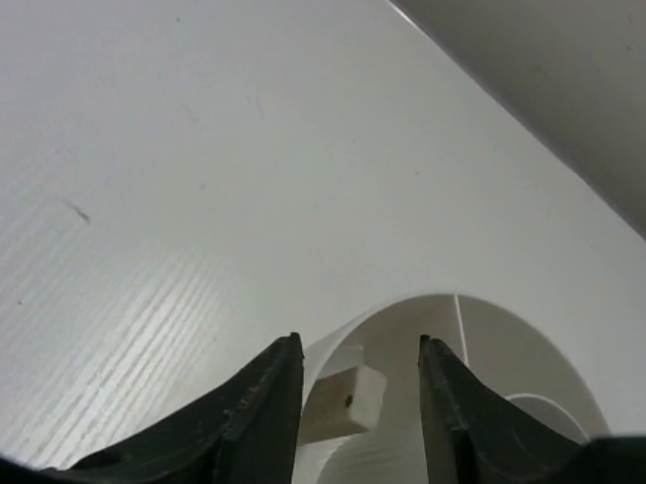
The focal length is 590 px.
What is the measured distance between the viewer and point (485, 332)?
0.236m

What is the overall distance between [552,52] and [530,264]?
0.195 metres

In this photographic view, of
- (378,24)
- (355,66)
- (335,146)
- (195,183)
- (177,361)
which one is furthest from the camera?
(378,24)

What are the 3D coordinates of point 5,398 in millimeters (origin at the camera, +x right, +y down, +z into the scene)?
(-114, 57, 218)

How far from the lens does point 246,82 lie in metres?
0.332

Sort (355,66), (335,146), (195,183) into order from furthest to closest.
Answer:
1. (355,66)
2. (335,146)
3. (195,183)

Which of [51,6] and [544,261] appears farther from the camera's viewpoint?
[544,261]

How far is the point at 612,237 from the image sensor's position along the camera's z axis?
450 millimetres

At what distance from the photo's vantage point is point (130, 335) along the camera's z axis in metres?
0.247

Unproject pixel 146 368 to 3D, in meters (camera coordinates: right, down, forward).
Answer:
(-0.072, 0.052, 0.245)

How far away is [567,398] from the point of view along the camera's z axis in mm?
234

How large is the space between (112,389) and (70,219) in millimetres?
74

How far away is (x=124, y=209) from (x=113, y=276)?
1.27 inches

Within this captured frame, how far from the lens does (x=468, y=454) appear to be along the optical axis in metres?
0.073

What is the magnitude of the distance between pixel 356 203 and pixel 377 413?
16.1 cm

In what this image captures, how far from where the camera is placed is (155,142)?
29.1cm

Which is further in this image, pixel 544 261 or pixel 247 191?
pixel 544 261

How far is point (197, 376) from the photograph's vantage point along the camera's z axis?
0.253m

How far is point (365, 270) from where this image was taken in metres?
0.318

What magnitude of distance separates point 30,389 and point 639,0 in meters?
0.455

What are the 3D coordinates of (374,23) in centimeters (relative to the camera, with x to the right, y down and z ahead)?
(3.6, -15.0, 40.8)

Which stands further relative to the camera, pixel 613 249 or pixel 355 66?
pixel 613 249

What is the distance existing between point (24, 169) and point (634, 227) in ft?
1.695
